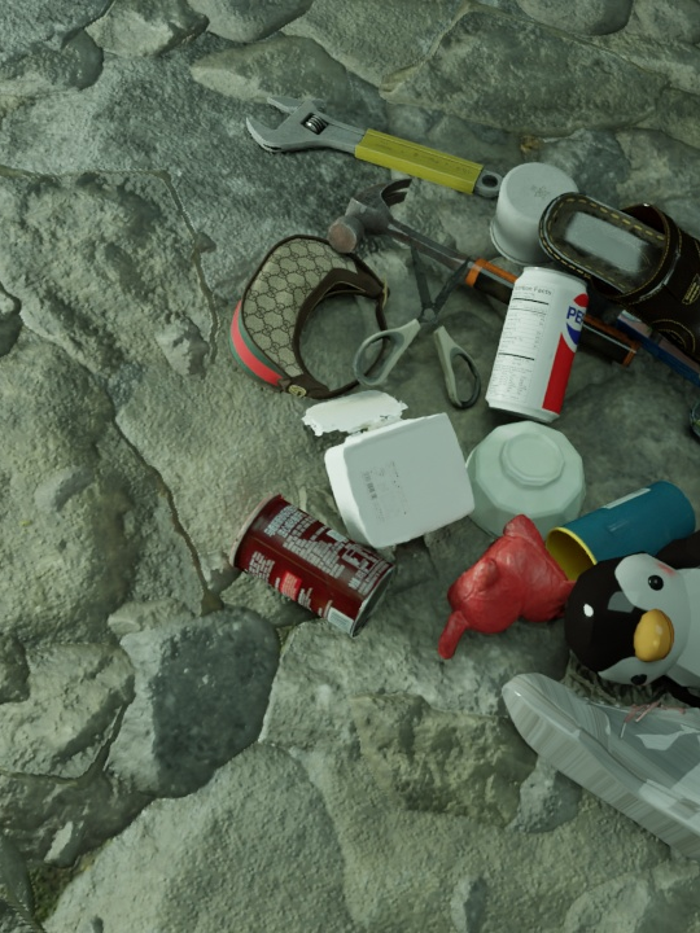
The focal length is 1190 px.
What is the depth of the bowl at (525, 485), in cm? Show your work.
Endpoints: (469, 478), (585, 478)
True span ≈ 10.4 cm
Span in the image = 585 − 469 = 116 px
Depth = focal length × true span / span in the image = 1190 × 10.4 / 116 = 106.7 cm
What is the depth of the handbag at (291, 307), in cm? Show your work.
Endpoints: (350, 254), (284, 392)
True span ≈ 14.4 cm
Span in the image = √((350 − 284)² + (392 − 254)²) = 153 px
Depth = focal length × true span / span in the image = 1190 × 14.4 / 153 = 112.0 cm
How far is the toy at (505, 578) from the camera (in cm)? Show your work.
Endpoints: (544, 541), (439, 656)
True span ≈ 13.1 cm
Span in the image = √((544 − 439)² + (656 − 541)²) = 156 px
Depth = focal length × true span / span in the image = 1190 × 13.1 / 156 = 99.9 cm
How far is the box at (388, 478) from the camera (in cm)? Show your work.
Endpoints: (363, 390), (420, 537)
True span ≈ 13.9 cm
Span in the image = √((420 − 363)² + (537 − 390)²) = 158 px
Depth = focal length × true span / span in the image = 1190 × 13.9 / 158 = 104.7 cm
